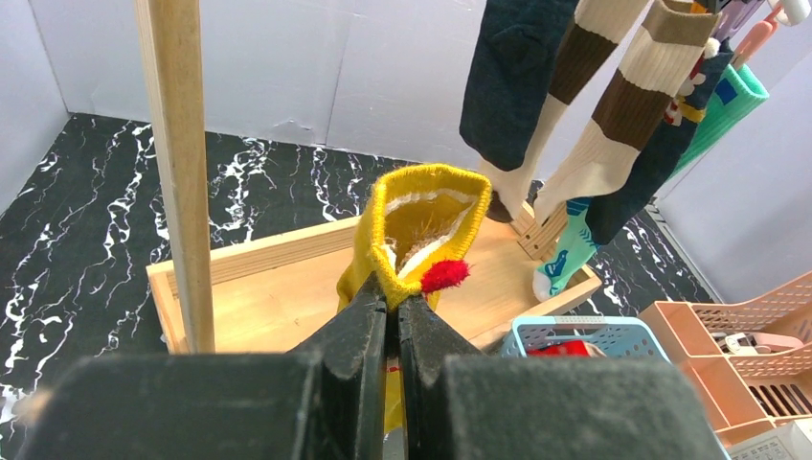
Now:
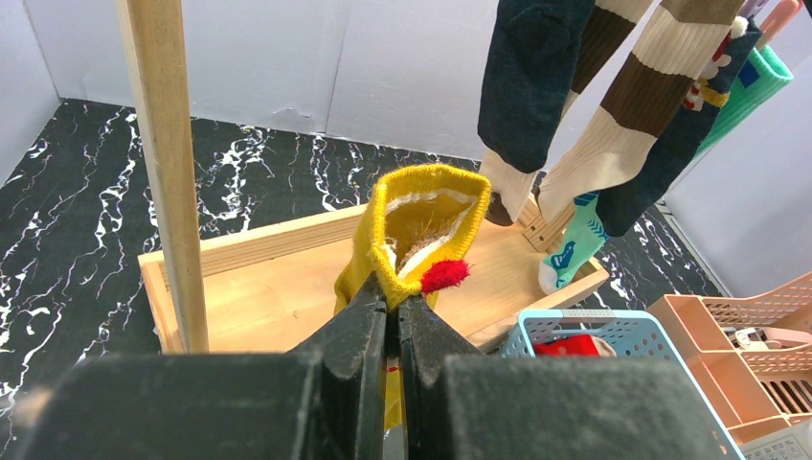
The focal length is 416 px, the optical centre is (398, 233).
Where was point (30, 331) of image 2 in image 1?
[42, 339]
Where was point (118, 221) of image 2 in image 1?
[125, 232]
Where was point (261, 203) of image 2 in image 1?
[264, 214]
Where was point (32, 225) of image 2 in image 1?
[43, 237]
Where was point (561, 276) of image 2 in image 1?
[554, 284]
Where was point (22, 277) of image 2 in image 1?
[35, 287]
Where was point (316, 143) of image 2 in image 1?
[316, 154]
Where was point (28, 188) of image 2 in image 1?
[39, 200]
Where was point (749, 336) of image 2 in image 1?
[739, 341]
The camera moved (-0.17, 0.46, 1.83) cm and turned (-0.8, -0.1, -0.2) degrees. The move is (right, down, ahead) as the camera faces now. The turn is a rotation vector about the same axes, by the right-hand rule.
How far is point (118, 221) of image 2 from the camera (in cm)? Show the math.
Same point in image 1: (125, 232)
Lens distortion: small
Corrected for the turn = (125, 232) rotated by (0.8, 0.1, 0.2) degrees = (126, 225)
Shift in x = 126 - 118 = 8 px, too small to triangulate
Depth: about 49.7 cm
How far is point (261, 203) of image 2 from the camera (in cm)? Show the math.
Same point in image 1: (264, 214)
Lens distortion: small
Corrected for the turn = (264, 214) rotated by (0.8, 0.1, 0.2) degrees = (265, 208)
Shift in y = 208 - 203 = 5 px, too small to triangulate
Depth: about 58.1 cm
